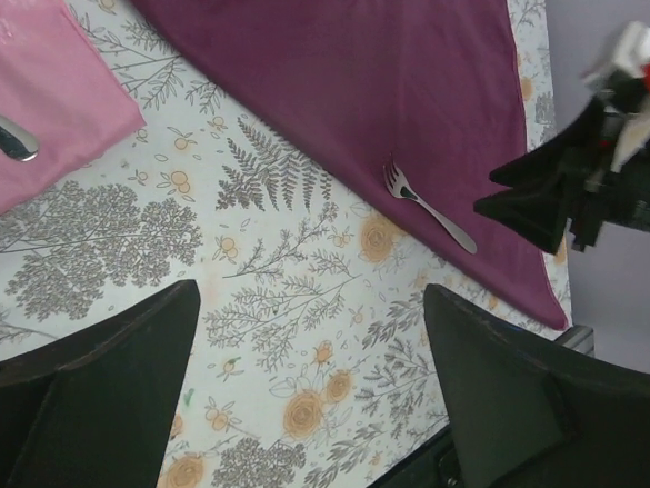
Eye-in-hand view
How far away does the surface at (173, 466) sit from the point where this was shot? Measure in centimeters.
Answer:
About 30.9 centimeters
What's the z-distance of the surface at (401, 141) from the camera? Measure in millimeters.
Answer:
About 428 millimeters
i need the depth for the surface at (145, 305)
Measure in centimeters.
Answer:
About 11.7 centimeters
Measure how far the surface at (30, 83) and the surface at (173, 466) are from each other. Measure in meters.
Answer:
About 0.266 meters
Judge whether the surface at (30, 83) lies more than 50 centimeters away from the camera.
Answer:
No
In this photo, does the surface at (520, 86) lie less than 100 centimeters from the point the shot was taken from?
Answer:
Yes
